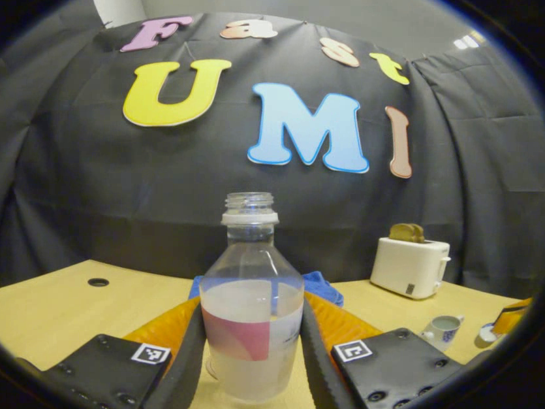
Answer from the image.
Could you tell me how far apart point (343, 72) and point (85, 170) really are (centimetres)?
around 102.1 centimetres
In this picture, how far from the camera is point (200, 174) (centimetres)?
around 52.4 centimetres
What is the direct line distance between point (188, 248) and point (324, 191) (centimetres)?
around 42.1 centimetres
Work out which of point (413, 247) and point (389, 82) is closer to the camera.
point (413, 247)
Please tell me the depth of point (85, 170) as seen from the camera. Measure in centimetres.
around 44.2 centimetres
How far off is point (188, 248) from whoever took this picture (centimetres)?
around 52.0 centimetres
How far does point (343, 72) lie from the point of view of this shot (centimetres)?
around 65.0 centimetres
